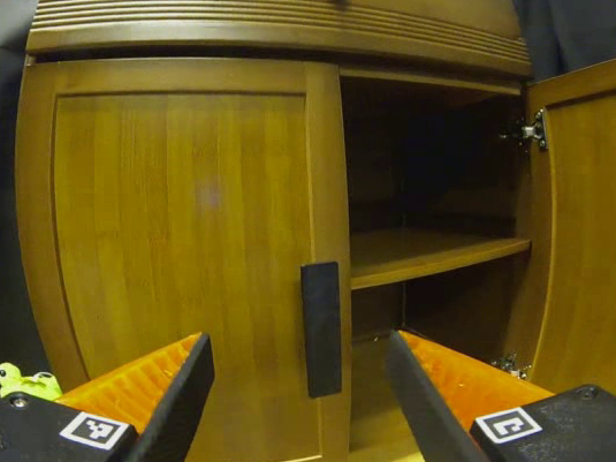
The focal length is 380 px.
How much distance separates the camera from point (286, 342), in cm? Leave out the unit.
29.4
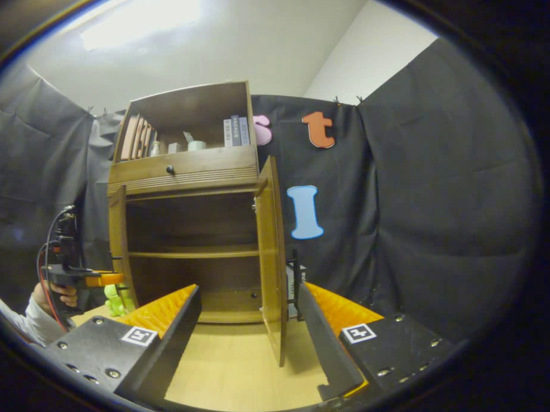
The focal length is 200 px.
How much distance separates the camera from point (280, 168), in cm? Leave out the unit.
91.4
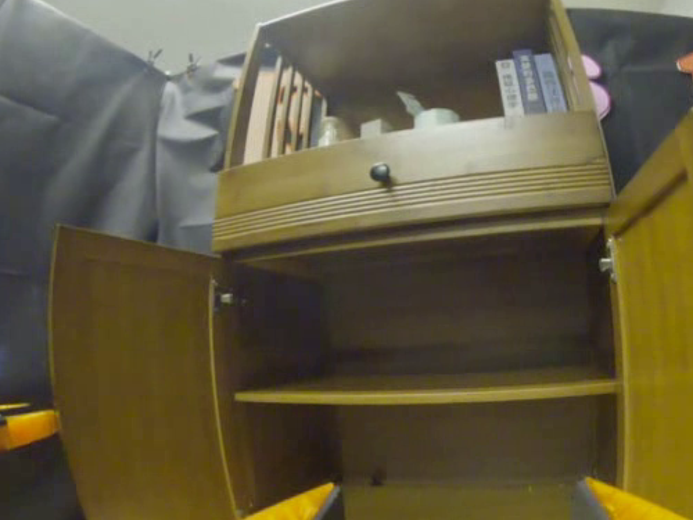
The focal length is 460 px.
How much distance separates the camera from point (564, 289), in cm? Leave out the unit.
76.1
